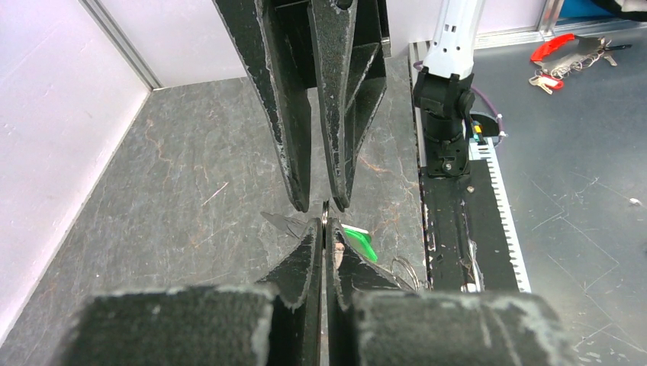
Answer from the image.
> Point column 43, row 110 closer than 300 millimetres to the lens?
No.
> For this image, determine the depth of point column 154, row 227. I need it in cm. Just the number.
63.1
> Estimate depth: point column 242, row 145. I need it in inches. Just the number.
28.1
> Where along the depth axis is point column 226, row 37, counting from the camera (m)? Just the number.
0.825
